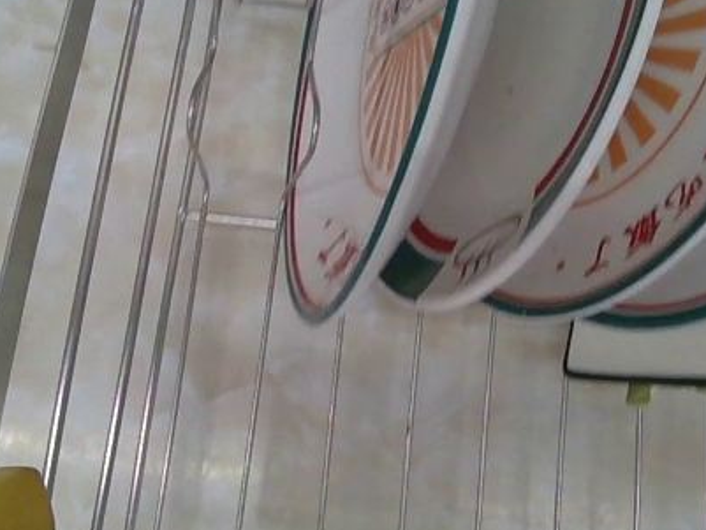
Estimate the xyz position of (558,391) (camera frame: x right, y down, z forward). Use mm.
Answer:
(88, 54, 295)

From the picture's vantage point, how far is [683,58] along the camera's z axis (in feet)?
0.622

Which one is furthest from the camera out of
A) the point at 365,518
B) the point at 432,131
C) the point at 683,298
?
the point at 365,518

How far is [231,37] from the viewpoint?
325 millimetres

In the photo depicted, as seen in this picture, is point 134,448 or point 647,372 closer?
point 647,372

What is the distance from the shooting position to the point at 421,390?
11.65 inches

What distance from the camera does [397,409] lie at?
29.5 cm

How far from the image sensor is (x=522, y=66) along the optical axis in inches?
8.11

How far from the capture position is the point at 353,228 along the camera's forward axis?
229 millimetres

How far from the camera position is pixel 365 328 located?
301 millimetres

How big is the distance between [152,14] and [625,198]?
238 millimetres

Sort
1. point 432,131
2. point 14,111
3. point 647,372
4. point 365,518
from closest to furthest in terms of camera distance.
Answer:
point 432,131
point 647,372
point 365,518
point 14,111

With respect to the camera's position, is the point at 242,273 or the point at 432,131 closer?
the point at 432,131

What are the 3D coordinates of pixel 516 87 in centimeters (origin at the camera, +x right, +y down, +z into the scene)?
(5.0, -5.4, 20.7)

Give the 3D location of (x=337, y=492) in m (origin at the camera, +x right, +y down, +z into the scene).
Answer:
(-0.006, 0.093, 0.289)

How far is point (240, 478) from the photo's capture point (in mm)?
290

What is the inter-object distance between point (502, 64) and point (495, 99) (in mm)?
11

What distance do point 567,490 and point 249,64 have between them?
236 millimetres

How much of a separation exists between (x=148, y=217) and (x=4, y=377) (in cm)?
9.3

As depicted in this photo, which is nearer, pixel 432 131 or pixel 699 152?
pixel 432 131

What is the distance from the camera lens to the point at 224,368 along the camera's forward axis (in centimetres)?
29.8

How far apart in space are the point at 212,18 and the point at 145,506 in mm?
219

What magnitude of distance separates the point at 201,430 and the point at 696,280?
20.0cm
